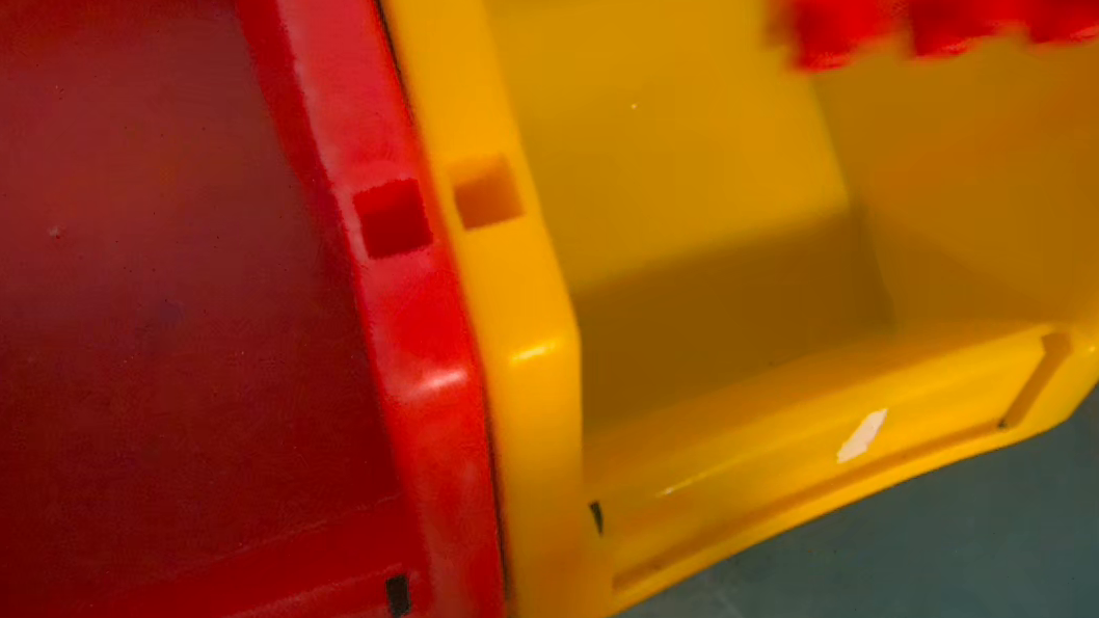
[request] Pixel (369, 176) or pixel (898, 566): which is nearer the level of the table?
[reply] pixel (898, 566)
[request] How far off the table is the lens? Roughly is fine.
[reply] around 15 centimeters
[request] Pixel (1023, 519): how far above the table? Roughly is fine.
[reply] around 0 centimeters
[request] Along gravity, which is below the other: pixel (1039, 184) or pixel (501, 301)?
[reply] pixel (1039, 184)
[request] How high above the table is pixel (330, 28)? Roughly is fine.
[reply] around 8 centimeters
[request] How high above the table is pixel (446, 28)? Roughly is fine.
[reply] around 8 centimeters
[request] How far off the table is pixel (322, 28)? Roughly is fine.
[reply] around 8 centimeters
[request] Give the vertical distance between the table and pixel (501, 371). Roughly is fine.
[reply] around 8 centimeters
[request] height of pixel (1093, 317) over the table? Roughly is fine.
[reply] around 6 centimeters
